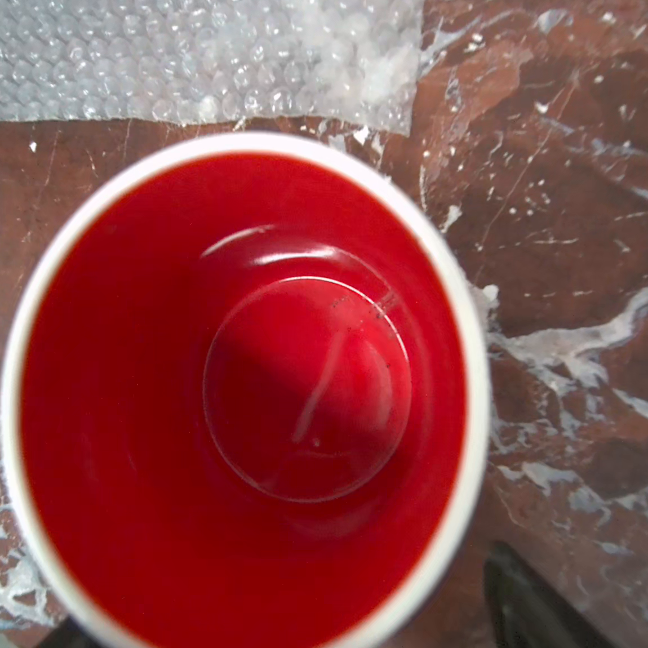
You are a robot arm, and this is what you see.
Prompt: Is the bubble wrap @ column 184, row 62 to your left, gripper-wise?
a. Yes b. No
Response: a

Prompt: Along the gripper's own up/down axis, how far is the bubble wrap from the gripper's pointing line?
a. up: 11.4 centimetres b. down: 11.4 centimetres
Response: a

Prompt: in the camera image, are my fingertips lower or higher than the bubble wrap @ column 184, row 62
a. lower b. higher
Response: a

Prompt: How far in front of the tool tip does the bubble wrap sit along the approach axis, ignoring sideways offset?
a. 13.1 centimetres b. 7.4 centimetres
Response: a

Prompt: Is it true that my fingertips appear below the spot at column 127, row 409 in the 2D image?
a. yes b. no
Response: a

